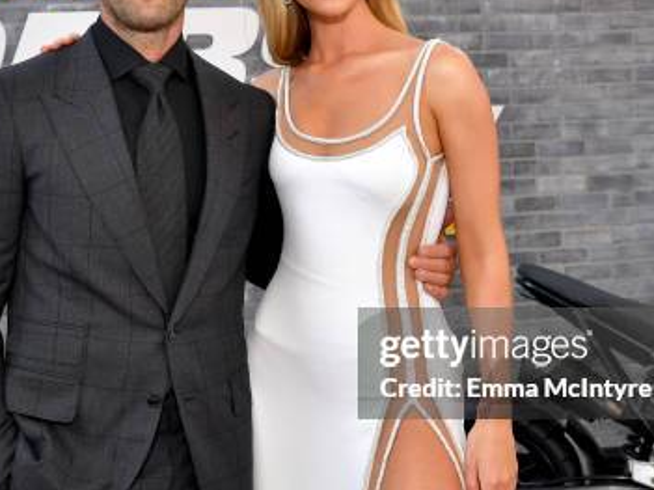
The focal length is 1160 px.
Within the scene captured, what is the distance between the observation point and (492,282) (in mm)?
2235

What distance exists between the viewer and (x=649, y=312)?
3.50 metres

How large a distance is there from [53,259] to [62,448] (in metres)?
0.33

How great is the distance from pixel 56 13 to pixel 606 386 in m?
2.47

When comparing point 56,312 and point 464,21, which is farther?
point 464,21

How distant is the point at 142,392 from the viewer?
6.69 feet

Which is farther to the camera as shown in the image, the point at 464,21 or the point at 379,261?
the point at 464,21

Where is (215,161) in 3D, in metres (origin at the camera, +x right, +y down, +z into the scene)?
(-0.21, -0.15, 2.12)

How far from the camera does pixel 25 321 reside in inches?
80.2

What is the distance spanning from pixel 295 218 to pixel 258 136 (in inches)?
7.2

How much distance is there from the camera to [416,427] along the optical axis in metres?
2.25

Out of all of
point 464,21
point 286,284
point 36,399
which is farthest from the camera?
point 464,21

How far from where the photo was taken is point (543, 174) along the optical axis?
5011 millimetres

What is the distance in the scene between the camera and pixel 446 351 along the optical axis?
2.30 meters

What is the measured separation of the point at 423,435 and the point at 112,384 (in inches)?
24.2

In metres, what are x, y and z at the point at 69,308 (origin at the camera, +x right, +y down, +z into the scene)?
(-0.45, 0.11, 2.02)

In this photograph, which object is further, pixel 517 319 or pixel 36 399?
pixel 517 319

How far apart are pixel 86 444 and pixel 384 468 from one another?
59 cm

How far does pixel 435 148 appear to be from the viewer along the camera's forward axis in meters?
2.25

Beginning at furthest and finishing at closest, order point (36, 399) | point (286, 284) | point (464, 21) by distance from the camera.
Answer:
point (464, 21), point (286, 284), point (36, 399)

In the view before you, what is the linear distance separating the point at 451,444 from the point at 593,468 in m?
1.50

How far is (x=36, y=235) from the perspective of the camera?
2021mm

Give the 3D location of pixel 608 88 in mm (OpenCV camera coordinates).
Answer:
(1205, -673, 5038)
